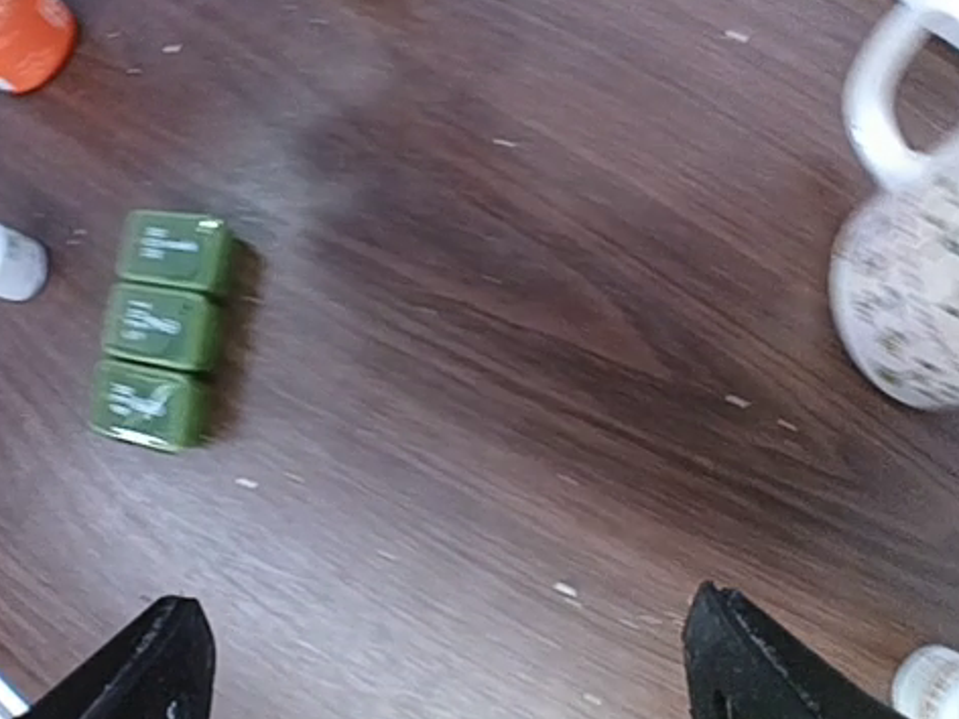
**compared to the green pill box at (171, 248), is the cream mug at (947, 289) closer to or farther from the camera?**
closer

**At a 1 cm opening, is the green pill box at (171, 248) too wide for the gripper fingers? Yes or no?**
Yes

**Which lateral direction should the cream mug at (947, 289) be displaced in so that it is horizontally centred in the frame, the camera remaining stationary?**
left

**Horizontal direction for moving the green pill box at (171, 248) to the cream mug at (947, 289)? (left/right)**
right

